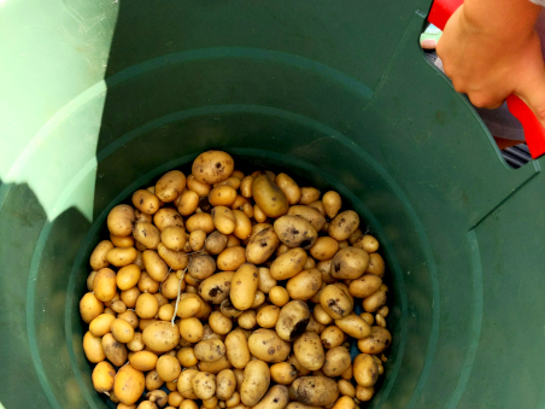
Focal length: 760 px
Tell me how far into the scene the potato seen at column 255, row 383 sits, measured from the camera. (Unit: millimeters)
It's 872 millimeters away.
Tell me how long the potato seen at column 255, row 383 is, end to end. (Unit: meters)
Around 0.053 meters, longest side.
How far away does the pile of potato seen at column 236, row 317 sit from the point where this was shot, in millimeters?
Its depth is about 926 millimeters.
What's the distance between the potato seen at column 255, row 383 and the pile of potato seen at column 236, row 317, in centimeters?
Around 9.3 centimeters, point to point.
